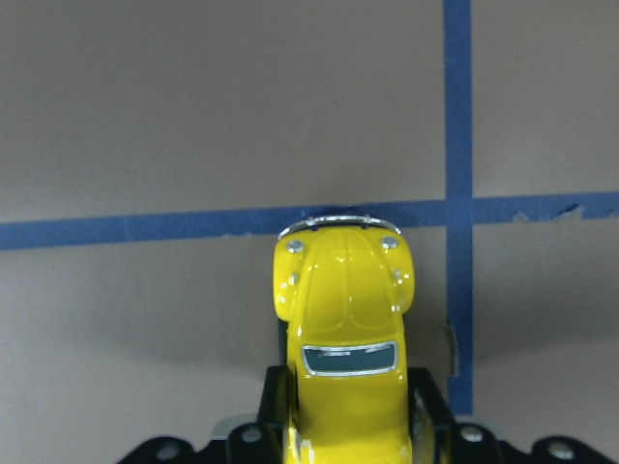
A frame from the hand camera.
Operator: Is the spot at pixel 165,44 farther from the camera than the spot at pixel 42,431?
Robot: No.
